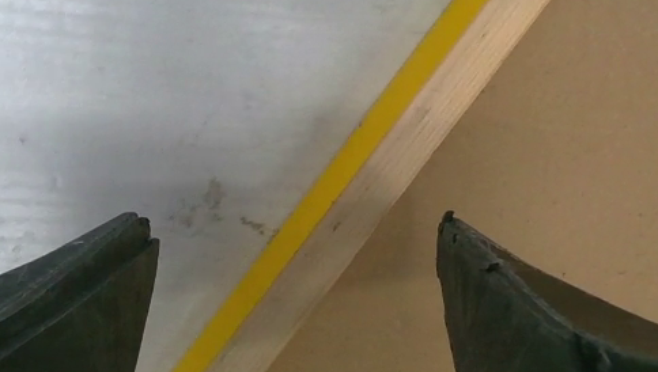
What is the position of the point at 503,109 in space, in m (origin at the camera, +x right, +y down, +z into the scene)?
(0.053, -0.023, 0.178)

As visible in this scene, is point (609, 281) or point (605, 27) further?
point (609, 281)

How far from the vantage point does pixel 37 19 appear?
14.3 cm

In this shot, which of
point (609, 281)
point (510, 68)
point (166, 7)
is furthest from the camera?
point (609, 281)

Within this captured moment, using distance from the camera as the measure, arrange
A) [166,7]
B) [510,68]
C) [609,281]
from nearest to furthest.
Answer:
[166,7], [510,68], [609,281]

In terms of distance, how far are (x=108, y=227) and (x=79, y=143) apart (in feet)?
0.121

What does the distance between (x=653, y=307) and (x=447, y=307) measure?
11.8 centimetres

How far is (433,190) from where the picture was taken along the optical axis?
18.0 centimetres

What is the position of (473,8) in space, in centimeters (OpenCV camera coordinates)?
(3.9, -4.8, 15.8)

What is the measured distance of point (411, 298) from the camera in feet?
0.616

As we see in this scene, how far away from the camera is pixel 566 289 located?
0.320 ft

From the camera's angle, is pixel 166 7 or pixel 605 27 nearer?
pixel 166 7

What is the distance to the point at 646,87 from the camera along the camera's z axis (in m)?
0.189

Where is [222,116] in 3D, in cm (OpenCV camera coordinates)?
(-2.9, -1.9, 16.1)

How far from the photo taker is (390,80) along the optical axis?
170 millimetres

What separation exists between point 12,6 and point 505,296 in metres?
0.131

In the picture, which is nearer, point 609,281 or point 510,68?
point 510,68

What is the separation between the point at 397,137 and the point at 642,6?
0.298 ft

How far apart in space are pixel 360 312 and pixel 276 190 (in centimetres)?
4.7

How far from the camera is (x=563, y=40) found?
0.177 m

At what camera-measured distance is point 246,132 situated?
164mm

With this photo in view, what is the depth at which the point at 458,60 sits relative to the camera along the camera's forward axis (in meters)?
0.158

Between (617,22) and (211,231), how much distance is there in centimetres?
13.8
